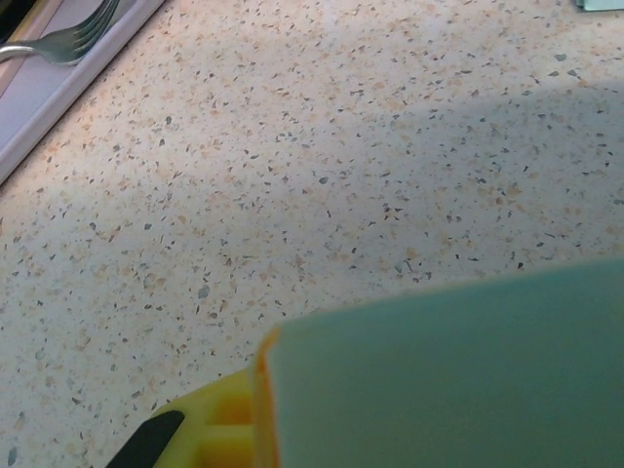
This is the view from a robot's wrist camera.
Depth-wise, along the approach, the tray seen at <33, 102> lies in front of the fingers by 12.1 cm.
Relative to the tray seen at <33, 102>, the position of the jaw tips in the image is lower.
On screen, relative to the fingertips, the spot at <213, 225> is higher.
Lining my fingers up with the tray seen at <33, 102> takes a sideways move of 13.8 cm left.
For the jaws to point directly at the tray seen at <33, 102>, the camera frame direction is up.
